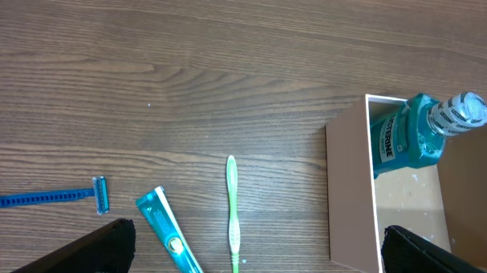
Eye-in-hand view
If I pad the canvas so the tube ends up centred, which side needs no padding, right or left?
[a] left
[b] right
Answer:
b
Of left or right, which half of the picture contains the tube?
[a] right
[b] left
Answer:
b
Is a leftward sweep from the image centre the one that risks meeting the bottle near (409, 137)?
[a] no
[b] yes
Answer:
a
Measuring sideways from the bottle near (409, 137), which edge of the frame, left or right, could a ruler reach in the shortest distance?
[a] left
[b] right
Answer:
b
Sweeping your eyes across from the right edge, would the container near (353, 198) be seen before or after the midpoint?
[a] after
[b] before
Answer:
b
